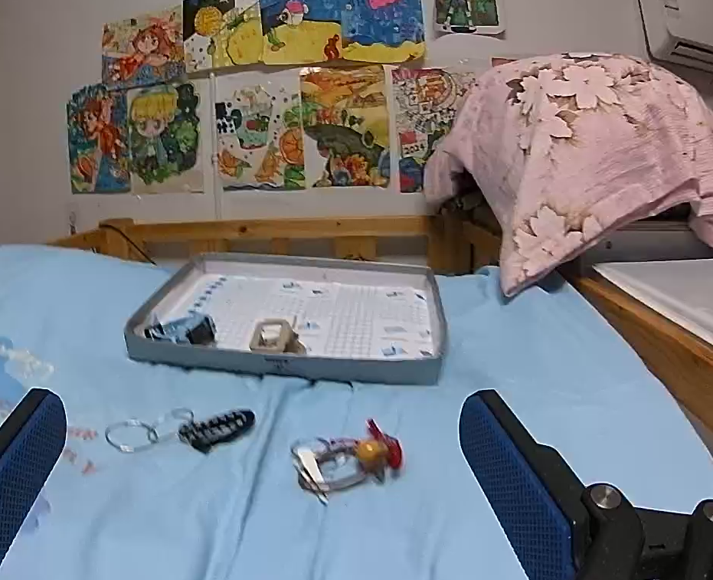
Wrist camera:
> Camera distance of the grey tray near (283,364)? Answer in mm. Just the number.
462
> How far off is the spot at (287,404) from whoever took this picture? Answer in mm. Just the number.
420
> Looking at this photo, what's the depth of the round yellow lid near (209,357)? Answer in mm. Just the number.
Round yellow lid not found.
